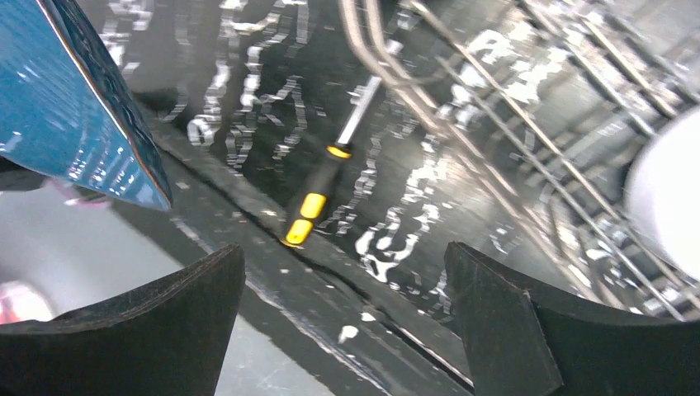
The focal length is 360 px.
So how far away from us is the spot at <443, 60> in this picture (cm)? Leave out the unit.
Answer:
25.0
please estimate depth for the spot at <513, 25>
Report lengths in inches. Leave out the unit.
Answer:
8.9
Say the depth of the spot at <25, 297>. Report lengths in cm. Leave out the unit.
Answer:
59.5
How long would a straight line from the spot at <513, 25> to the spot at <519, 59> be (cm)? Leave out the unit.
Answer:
2.1
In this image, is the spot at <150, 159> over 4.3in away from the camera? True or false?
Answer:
true
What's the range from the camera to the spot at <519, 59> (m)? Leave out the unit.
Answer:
0.231
